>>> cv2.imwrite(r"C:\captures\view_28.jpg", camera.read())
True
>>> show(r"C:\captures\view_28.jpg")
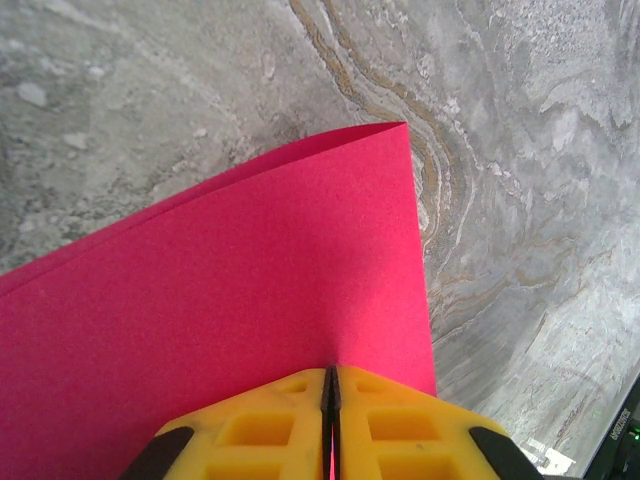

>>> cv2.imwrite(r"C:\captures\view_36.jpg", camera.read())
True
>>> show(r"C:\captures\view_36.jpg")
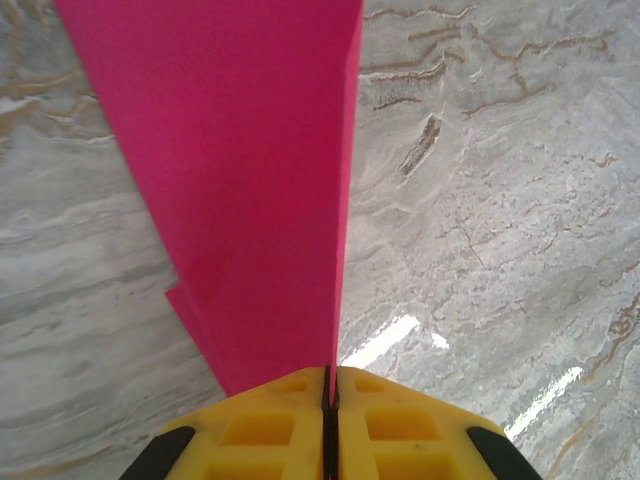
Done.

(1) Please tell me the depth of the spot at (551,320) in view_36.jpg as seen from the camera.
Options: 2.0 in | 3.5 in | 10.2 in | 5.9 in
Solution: 5.9 in
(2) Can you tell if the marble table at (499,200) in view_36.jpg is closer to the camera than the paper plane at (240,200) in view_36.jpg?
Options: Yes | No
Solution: No
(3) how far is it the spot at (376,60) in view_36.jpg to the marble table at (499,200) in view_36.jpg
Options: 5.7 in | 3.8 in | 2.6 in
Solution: 2.6 in
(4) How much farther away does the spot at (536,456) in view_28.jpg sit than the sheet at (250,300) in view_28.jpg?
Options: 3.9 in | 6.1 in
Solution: 6.1 in
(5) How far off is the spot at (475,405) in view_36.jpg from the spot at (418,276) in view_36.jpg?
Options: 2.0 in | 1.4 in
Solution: 2.0 in
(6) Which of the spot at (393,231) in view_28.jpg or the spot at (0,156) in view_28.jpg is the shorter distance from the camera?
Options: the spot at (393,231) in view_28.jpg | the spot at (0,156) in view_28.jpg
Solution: the spot at (0,156) in view_28.jpg
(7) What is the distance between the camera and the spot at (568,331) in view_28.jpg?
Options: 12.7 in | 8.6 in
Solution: 8.6 in
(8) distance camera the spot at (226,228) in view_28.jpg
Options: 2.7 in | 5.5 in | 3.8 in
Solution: 2.7 in
